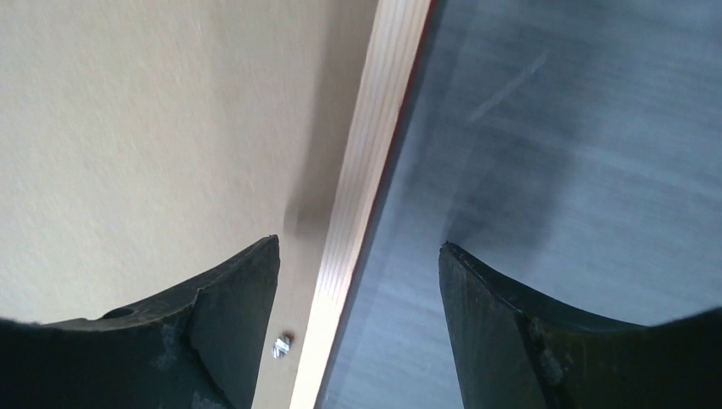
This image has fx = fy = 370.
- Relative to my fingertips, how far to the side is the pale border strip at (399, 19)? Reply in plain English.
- Lining my fingers up with the pale border strip at (399, 19) takes a sideways move of 0.014 meters right.
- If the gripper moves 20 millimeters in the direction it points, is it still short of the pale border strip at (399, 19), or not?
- Yep
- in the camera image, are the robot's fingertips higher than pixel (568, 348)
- Yep.
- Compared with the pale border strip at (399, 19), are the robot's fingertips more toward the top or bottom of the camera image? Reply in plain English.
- The robot's fingertips are nearer the bottom of the camera image than the pale border strip at (399, 19).
